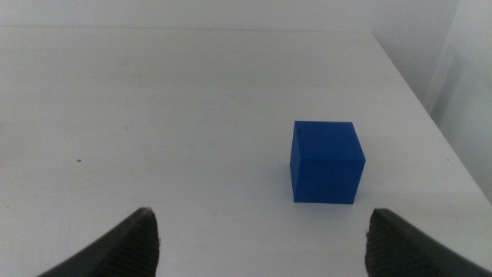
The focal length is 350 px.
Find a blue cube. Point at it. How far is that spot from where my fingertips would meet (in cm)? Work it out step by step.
Where the fingertips would meet: pixel (265, 230), depth: about 11.9 cm
Blue cube: pixel (327, 155), depth: about 27.4 cm
Forward = object depth - fingertip depth = 27.4 - 11.9 = 15.5 cm
Right of the fingertips: about 5.7 cm
Down from the fingertips: about -1.8 cm
Distance = sqrt(forward^2 + right^2 + down^2) = sqrt(15.5^2 + 5.7^2 + (-1.8)^2) = 16.6 cm
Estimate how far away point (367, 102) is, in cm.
43.6
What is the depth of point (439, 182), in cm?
32.9
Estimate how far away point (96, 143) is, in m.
0.36
